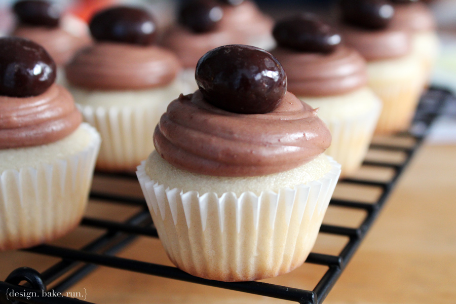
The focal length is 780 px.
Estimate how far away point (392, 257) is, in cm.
22.9
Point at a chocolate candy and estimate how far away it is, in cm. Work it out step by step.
Position in the image: (241, 79)
Opposite edges: (196, 69), (286, 89)
Apparent span = √((286 − 196)² + (89 − 69)²) = 92 px
True span ≈ 2.1 cm
Depth = focal length × true span ÷ apparent span = 780 × 2.1 ÷ 92 = 17.8 cm
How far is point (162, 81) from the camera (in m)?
0.262
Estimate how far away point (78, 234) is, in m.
0.238
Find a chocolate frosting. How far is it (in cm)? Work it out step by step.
Position in the image: (238, 138)
Opposite edges: (153, 138), (330, 138)
Apparent span = 330 − 153 = 177 px
True span ≈ 4.0 cm
Depth = focal length × true span ÷ apparent span = 780 × 4.0 ÷ 177 = 17.6 cm
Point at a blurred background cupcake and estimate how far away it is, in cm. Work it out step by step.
Position in the image: (123, 84)
Opposite edges: (123, 6), (123, 169)
Apparent span = 169 − 6 = 163 px
True span ≈ 5.4 cm
Depth = focal length × true span ÷ apparent span = 780 × 5.4 ÷ 163 = 25.8 cm
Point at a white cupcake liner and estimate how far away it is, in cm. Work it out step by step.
Position in the image: (239, 228)
Opposite edges: (157, 231), (320, 225)
Apparent span = √((320 − 157)² + (231 − 225)²) = 163 px
True span ≈ 3.9 cm
Depth = focal length × true span ÷ apparent span = 780 × 3.9 ÷ 163 = 18.7 cm
